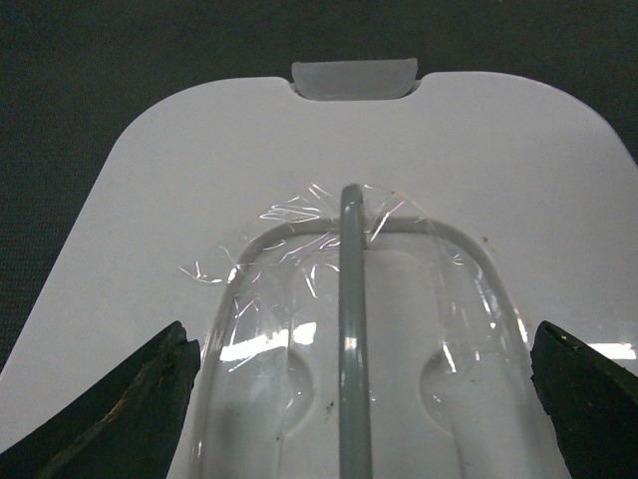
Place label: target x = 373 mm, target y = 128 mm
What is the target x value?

373 mm

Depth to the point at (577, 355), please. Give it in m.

0.084 metres.

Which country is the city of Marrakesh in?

Morocco

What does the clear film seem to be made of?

Thin plastic

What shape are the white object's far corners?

Rounded

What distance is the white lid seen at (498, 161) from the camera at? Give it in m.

0.158 metres.

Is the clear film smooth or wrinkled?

Wrinkled

